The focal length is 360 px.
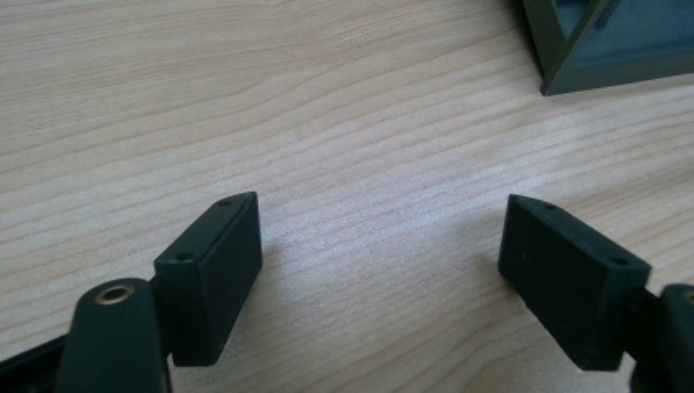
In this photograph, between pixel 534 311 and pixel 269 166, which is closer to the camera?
pixel 534 311

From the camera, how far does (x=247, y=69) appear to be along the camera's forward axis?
5.75 inches

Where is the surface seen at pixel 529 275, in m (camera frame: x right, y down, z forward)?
(0.042, 0.018, 0.081)

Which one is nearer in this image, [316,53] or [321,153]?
[321,153]

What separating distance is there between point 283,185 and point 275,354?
5.2 cm

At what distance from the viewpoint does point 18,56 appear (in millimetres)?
150

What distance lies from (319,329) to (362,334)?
0.012 meters

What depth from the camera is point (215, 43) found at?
0.504ft

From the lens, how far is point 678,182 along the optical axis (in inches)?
4.75

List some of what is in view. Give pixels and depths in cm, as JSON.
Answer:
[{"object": "basket", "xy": [573, 74], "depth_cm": 13.1}]

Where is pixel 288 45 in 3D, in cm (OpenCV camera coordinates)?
(-2.4, -6.5, 15.3)

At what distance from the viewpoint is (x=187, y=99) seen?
0.454ft

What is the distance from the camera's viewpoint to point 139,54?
5.92 inches

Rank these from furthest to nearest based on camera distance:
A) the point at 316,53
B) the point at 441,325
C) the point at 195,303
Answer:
the point at 316,53 > the point at 441,325 > the point at 195,303

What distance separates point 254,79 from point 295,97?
0.065 feet

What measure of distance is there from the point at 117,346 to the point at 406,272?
0.076 meters

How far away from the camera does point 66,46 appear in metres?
0.153

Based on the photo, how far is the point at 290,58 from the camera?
0.149 meters
